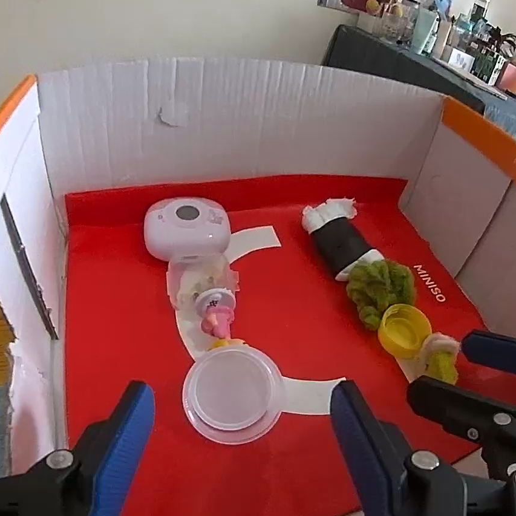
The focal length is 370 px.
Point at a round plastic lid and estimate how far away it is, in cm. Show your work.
Position in the image: (232, 388)
Edge pixels: (182, 395), (283, 395)
Size in the image = 283 - 182 = 101 px
Physical size ≈ 4.1 cm
Distance from the camera = focal length * physical size / size in the image = 370 * 4.1 / 101 = 15.0 cm
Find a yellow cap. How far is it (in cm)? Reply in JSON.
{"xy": [403, 328], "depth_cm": 19.5}
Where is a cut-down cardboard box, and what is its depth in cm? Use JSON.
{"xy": [487, 205], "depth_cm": 20.8}
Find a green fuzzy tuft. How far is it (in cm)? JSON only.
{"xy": [377, 287], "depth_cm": 19.7}
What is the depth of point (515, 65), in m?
0.981
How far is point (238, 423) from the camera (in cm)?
14.8
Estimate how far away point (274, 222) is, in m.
0.254
